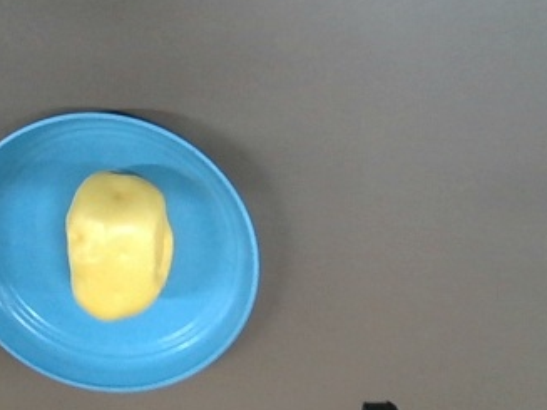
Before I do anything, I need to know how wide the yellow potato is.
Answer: 6.4 centimetres
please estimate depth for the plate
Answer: 42.9 centimetres
